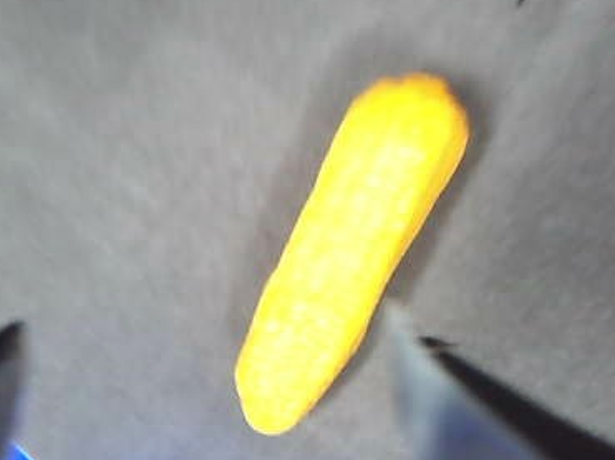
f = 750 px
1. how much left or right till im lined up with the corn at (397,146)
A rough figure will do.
0.06 meters to the right, more or less.
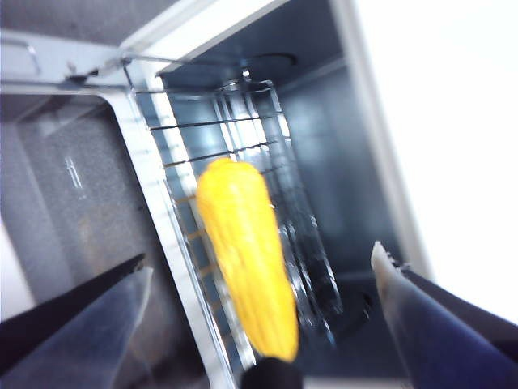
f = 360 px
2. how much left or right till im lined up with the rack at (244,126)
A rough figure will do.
0.02 meters to the left, more or less.
